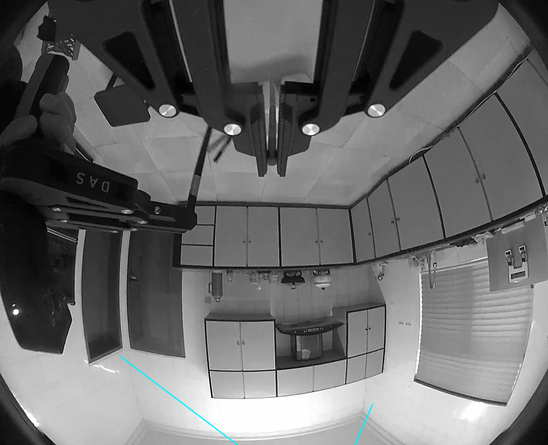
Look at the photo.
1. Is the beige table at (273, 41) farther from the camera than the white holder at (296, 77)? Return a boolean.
False
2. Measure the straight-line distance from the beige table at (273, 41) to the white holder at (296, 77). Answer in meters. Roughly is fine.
0.1
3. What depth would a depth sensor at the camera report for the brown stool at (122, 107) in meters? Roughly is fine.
0.6
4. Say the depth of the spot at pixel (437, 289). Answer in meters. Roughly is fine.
1.6
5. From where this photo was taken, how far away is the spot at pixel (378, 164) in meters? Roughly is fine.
1.6
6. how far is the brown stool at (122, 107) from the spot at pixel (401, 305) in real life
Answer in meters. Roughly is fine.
3.1
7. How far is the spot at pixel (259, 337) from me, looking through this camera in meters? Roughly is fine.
2.0
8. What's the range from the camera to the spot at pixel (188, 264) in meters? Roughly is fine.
2.1
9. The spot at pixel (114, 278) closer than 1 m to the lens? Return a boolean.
False
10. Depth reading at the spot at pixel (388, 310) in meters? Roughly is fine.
2.3
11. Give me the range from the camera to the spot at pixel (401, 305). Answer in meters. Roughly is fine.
2.1
